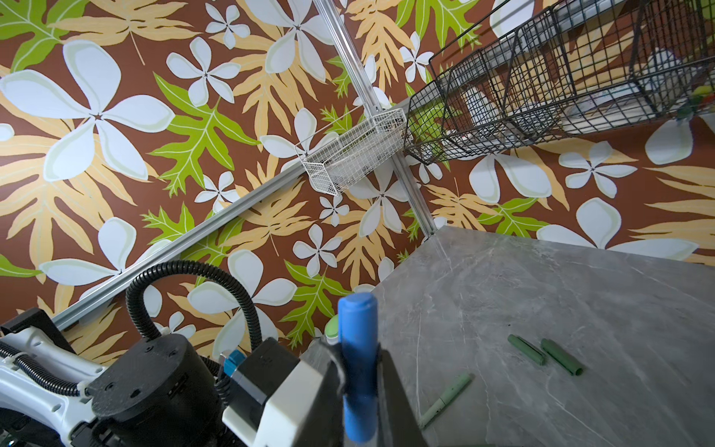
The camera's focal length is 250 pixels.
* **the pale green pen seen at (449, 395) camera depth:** 39.9 centimetres
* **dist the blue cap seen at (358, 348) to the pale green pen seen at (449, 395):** 40.9 centimetres
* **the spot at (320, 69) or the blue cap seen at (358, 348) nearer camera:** the blue cap seen at (358, 348)
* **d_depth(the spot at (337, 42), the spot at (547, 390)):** 37.7 centimetres
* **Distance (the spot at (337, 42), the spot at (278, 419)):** 83.0 centimetres
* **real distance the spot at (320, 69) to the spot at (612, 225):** 74.8 centimetres
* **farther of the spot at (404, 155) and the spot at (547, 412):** the spot at (404, 155)
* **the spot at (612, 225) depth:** 44.5 centimetres
